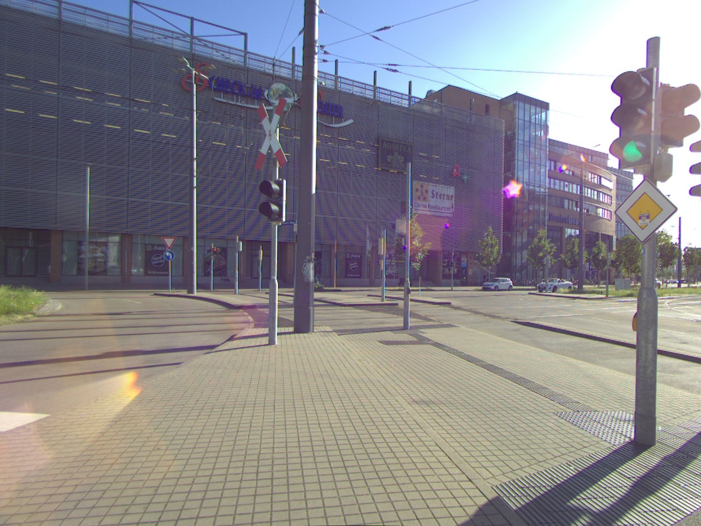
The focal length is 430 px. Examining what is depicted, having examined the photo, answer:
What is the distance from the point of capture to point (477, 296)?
91.2ft

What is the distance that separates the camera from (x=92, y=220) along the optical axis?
3861 cm

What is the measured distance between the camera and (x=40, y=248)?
39042 millimetres

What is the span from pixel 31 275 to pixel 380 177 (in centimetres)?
3660

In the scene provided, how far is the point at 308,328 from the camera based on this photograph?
33.0 feet

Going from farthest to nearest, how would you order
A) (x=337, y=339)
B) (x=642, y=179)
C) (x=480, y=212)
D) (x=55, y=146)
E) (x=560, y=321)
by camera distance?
1. (x=480, y=212)
2. (x=55, y=146)
3. (x=560, y=321)
4. (x=337, y=339)
5. (x=642, y=179)

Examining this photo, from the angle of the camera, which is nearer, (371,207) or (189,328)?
(189,328)

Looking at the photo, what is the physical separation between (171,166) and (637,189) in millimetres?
43447

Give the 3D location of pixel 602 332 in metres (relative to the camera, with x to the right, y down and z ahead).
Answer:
(6.38, 1.70, 10.77)

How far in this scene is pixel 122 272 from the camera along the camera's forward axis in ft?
132

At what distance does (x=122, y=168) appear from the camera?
39765 millimetres

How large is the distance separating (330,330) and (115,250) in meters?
36.7

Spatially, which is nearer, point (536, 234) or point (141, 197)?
point (141, 197)

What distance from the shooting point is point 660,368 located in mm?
7123

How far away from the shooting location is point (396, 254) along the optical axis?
4432cm

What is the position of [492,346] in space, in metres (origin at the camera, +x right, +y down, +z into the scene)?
(2.97, 1.66, 8.90)

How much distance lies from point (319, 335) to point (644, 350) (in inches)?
267

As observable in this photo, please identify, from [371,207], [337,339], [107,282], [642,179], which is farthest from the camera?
[371,207]

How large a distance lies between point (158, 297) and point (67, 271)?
24155 millimetres

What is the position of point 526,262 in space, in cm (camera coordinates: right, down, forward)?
(2892, -2, 7031)

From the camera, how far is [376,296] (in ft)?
74.5

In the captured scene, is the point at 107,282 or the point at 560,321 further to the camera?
the point at 107,282

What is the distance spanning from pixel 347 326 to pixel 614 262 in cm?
7907
